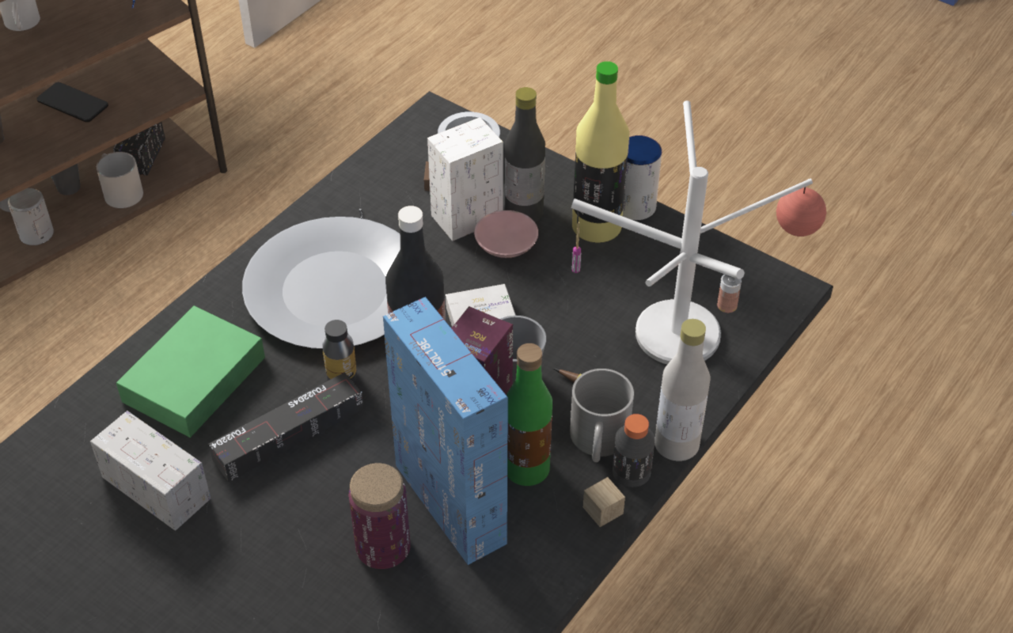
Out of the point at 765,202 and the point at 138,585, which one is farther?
the point at 765,202

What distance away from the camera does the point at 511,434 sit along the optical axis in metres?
1.847

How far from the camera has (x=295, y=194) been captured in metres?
3.364

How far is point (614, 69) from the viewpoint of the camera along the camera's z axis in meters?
2.019

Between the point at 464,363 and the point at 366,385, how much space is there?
0.390 m

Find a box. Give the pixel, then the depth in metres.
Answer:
(465,176), 2.139 metres

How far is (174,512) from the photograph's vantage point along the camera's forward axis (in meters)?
1.842

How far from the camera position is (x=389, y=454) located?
1.947m

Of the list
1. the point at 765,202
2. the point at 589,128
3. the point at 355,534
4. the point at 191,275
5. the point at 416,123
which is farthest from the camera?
the point at 191,275

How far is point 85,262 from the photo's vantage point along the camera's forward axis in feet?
10.549

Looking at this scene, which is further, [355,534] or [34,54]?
[34,54]

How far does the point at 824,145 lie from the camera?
137.18 inches

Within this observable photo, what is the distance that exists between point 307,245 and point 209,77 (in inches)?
45.29

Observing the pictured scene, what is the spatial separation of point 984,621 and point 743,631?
43.3 centimetres

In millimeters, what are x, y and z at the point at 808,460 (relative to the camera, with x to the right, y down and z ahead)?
(589, 280, 2857)

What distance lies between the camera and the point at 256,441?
6.283 feet

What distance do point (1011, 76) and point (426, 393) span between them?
8.164 ft

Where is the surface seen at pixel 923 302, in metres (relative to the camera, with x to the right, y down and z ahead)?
(0.895, -0.030, 3.140)

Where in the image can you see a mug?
(599, 399)
